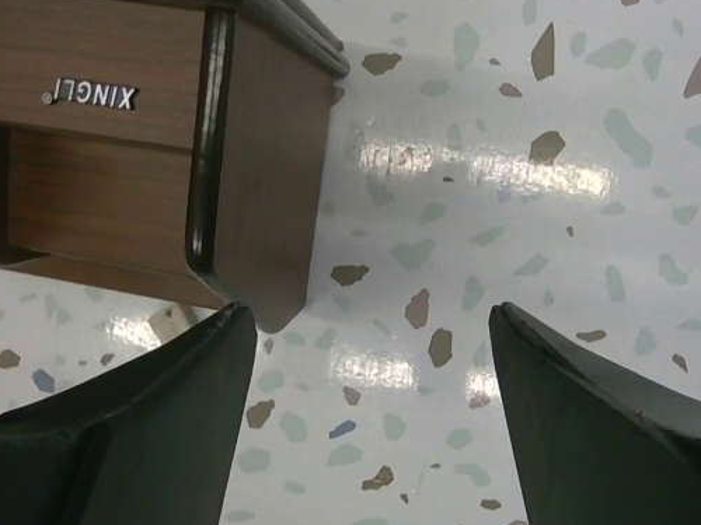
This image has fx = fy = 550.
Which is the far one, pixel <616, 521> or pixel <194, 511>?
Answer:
pixel <194, 511>
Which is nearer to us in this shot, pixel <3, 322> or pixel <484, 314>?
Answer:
pixel <484, 314>
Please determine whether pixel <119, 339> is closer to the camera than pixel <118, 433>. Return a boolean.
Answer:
False
